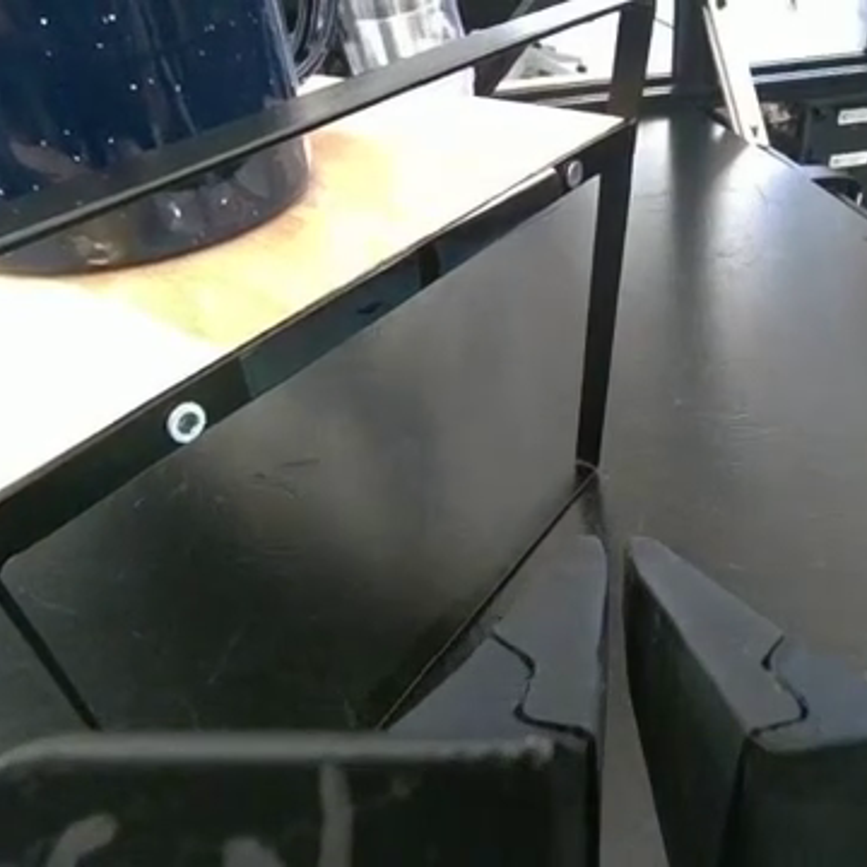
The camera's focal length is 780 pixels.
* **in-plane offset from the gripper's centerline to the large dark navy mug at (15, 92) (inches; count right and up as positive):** (-4.6, 2.7)
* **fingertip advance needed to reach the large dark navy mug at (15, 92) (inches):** 2.8
